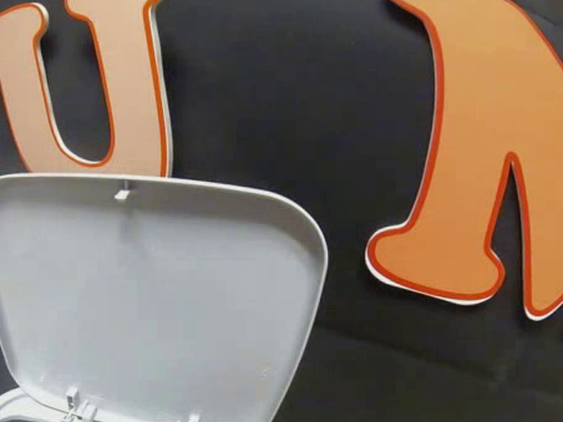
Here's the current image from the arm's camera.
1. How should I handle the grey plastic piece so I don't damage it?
Hold it by the rim, avoiding the small tabs
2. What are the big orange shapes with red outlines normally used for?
Decoration or signage
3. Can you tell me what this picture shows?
A pale grey, shallow plastic piece with small tabs sits in front of a dark surface with large orange, red-outlined shapes that look like letters.
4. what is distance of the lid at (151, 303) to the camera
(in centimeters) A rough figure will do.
approx. 19 centimetres
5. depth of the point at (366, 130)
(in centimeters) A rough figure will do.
approx. 30 centimetres
